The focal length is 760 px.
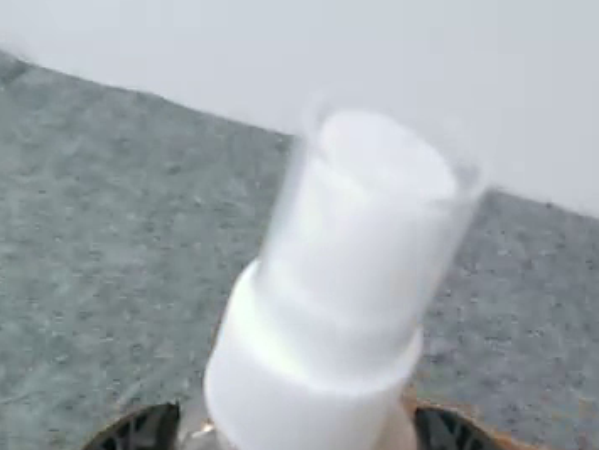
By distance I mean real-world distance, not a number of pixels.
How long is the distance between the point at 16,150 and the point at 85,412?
16.8 cm

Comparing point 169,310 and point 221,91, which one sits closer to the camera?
point 169,310

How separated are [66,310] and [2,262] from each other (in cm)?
4.4

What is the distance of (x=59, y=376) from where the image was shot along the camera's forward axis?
30.1 cm

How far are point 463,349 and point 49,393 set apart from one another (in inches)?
6.71

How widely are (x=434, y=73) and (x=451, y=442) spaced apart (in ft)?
0.929

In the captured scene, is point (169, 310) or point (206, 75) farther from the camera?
point (206, 75)

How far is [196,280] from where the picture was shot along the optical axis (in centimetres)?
33.3

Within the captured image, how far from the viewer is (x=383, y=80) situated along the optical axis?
1.258 feet

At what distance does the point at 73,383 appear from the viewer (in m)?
0.298

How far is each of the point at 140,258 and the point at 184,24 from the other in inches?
5.61

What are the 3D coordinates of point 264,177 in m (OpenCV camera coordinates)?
(-0.017, -0.023, 0.379)

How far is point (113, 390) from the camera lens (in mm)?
295

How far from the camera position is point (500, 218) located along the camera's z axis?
1.249 ft

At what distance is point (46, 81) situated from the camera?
17.46 inches

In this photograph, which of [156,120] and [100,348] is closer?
[100,348]

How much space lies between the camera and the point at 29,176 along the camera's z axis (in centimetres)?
38.4

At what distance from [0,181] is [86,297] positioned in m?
0.095

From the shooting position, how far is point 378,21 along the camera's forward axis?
0.366 metres

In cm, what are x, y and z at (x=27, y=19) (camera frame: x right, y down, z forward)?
(-15.9, -12.0, 46.3)

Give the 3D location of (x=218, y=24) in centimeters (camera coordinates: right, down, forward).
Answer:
(-4.2, -10.4, 40.6)
